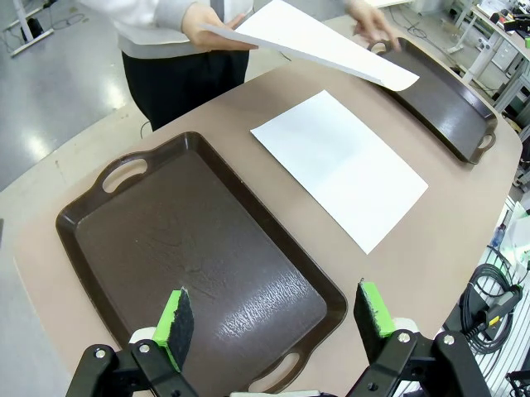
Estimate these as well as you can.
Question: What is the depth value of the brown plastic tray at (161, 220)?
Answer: 17.2 inches

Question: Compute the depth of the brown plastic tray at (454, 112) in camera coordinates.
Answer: 25.4 inches

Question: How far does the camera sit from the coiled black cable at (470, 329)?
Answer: 20.8 inches

